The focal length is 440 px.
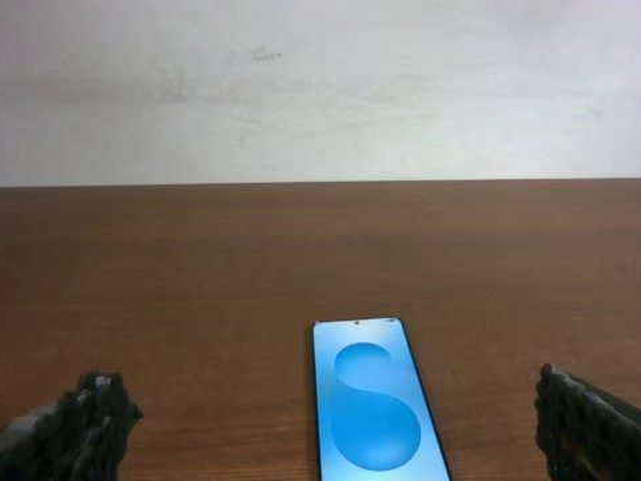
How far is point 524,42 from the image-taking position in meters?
0.531

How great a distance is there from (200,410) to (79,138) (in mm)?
446

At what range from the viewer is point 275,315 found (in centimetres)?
37.2

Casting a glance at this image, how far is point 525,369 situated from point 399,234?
211mm

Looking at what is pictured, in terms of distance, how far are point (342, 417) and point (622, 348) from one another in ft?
0.767

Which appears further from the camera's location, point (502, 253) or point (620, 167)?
point (620, 167)

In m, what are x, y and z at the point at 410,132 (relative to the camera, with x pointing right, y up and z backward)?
(0.123, 0.146, -0.585)

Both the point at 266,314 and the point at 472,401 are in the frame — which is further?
the point at 266,314

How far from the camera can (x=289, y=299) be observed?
391mm

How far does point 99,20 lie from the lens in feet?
1.672

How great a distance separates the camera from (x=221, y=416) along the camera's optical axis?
0.287 m

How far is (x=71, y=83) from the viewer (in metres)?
0.543

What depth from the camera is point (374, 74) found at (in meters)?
0.546

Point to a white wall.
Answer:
(338,80)

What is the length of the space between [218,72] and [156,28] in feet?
0.270

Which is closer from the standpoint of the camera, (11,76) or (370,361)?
(370,361)

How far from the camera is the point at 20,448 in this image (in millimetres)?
67

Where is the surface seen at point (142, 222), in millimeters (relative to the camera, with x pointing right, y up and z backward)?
(-210, 21, -520)
